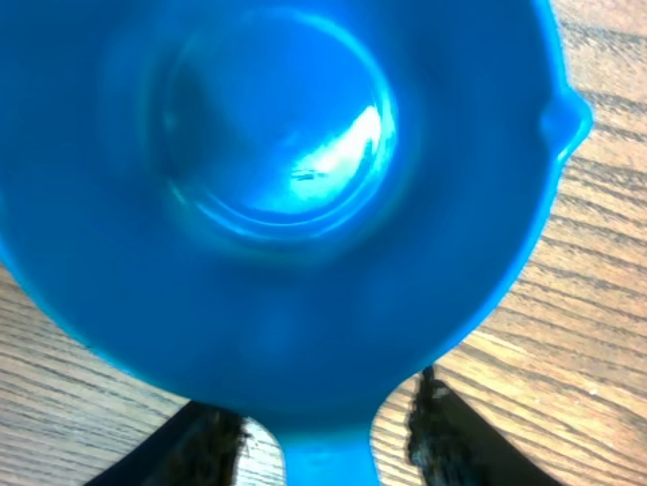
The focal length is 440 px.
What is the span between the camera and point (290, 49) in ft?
0.332

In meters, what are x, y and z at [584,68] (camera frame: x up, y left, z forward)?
(0.044, -0.066, 0.108)

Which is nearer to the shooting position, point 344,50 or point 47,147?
point 47,147

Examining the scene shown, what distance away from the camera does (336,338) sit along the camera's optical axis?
90 millimetres

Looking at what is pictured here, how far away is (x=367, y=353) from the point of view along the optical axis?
0.278 ft

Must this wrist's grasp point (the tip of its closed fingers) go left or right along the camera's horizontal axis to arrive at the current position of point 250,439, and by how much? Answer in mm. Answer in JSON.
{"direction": "left", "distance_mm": 25}

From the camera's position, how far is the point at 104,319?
7.6 centimetres

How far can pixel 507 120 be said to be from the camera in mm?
77

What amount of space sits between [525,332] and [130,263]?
0.112m

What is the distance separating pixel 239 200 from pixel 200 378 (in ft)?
0.155

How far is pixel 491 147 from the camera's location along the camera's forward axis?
82 mm

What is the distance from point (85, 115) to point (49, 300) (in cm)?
3.8

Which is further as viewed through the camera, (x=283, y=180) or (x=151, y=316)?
(x=283, y=180)

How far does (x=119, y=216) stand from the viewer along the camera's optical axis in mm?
90

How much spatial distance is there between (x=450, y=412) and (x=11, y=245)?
0.250ft

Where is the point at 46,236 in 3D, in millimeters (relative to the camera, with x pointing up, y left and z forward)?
(1, 46, 74)

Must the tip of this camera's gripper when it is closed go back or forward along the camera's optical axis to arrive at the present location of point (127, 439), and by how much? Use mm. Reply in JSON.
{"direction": "forward", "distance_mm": 40}

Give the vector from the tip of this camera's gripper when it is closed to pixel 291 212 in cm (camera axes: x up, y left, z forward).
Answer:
(4.2, 1.0, 1.7)

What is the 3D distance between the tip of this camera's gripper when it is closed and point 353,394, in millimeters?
19

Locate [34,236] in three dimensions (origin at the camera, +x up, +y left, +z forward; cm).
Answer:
(0.1, 4.7, 7.2)

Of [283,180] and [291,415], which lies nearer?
[291,415]

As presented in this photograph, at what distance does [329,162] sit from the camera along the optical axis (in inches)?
4.31

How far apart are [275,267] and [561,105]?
2.76 inches

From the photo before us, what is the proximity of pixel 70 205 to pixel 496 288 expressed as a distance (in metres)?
0.077

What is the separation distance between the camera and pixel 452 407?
0.077m
